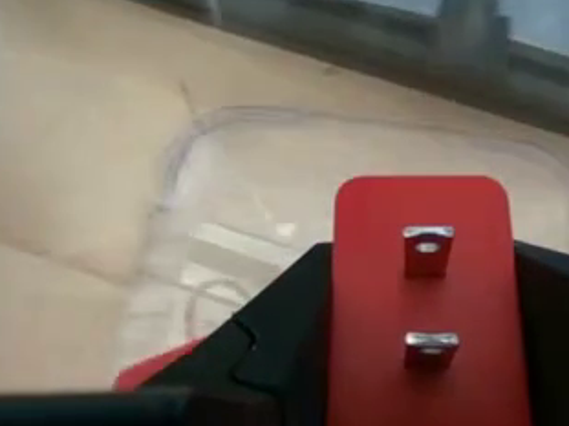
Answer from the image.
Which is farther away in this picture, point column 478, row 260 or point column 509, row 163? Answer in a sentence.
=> In this photo, of point column 478, row 260 and point column 509, row 163, the more distant one is point column 509, row 163.
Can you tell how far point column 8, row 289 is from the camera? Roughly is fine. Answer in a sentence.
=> The range from the camera to point column 8, row 289 is 20cm.
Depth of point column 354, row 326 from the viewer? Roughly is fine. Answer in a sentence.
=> By my estimate, point column 354, row 326 is 9cm from the camera.
